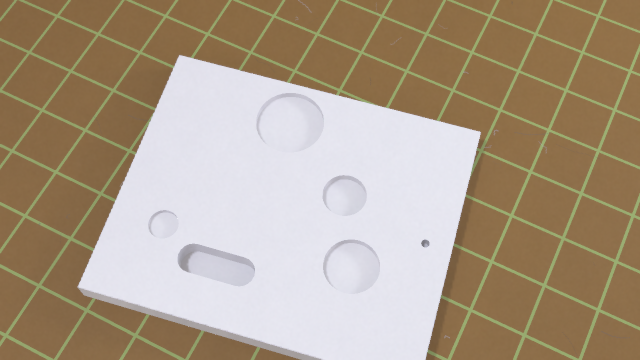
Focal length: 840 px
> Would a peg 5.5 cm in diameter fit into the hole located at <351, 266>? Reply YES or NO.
NO
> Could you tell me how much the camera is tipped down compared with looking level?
around 65°
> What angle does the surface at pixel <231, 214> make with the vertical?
around 90°
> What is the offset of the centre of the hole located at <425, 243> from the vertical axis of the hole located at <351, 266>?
around 5.0 cm
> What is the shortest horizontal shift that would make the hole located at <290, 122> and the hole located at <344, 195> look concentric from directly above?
around 6.6 cm
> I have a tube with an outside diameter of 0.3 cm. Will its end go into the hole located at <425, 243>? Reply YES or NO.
YES
